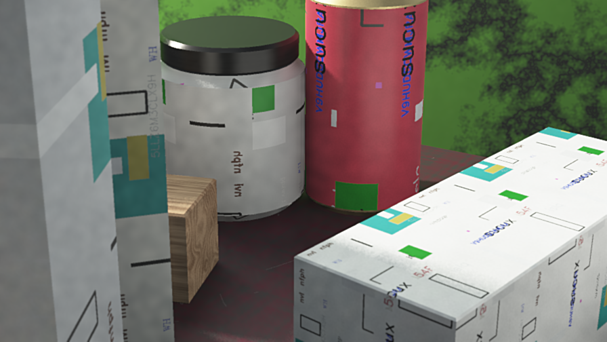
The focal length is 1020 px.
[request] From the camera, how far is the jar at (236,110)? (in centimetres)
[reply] 52.8 centimetres.
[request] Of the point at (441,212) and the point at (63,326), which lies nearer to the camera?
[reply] The point at (63,326).
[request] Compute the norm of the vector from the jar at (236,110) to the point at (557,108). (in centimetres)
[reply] 48.9 centimetres.
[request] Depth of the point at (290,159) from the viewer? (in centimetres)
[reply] 55.7 centimetres.
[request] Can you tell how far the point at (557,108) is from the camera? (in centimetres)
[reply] 93.6 centimetres.
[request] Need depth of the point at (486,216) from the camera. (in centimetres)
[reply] 40.2 centimetres.
